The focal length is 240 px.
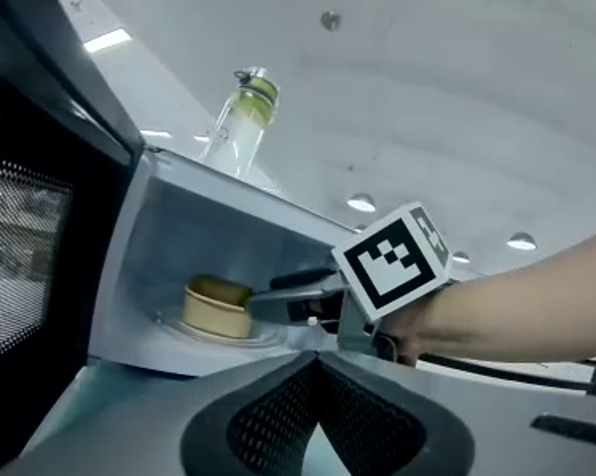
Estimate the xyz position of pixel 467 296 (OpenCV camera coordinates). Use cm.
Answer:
(13.1, 4.6, 15.9)

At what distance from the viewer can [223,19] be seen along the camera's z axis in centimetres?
175.2

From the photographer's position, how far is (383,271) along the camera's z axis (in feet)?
0.55

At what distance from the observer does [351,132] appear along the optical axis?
4042 millimetres

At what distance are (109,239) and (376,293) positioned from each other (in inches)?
9.73

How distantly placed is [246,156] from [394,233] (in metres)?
0.24

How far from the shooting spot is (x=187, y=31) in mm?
1582

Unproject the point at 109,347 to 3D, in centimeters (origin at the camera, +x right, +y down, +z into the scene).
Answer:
(-20.8, 12.0, 21.6)

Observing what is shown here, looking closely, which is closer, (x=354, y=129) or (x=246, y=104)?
(x=246, y=104)

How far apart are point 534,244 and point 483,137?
6.857 feet

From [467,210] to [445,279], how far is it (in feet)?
19.62

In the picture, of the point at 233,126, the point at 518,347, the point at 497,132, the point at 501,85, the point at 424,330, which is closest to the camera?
the point at 518,347

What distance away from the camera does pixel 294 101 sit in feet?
11.27

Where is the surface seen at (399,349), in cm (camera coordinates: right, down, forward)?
(9.1, 10.2, 19.7)

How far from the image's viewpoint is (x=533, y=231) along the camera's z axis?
13.781ft

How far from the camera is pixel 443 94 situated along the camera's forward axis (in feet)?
8.56

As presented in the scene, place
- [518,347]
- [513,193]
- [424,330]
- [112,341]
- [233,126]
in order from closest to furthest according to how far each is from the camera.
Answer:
[518,347], [424,330], [112,341], [233,126], [513,193]

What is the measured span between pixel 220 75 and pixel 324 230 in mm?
2655

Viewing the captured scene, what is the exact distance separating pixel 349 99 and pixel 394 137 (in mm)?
1035

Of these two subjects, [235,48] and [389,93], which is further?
[389,93]

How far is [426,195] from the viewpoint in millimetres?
4896

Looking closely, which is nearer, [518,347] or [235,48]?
[518,347]

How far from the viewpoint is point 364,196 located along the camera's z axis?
409.3 cm
